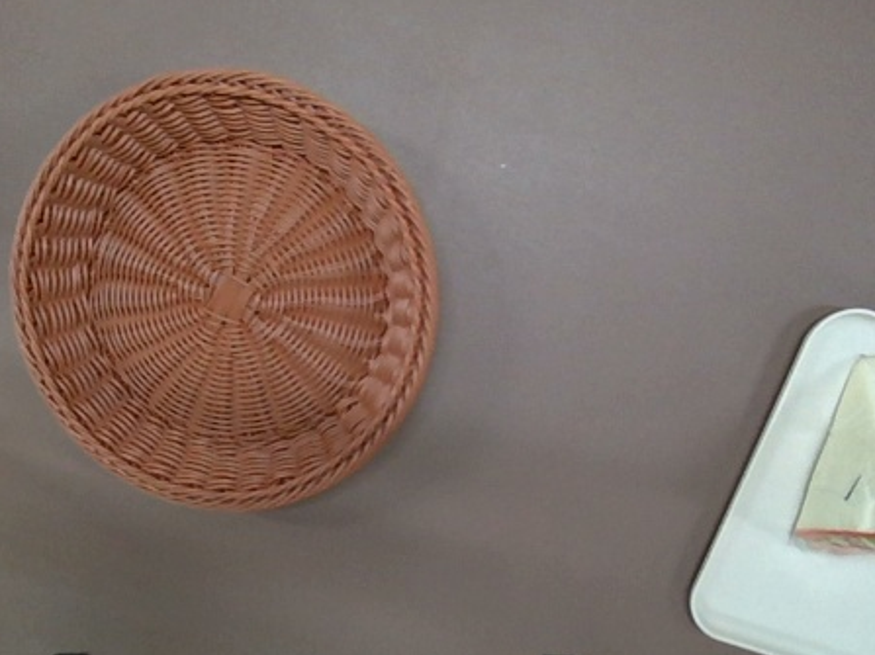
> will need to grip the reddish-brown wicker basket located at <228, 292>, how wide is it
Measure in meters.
0.29 m wide.
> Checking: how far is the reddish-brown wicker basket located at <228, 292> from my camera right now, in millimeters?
I'd say 556 mm.
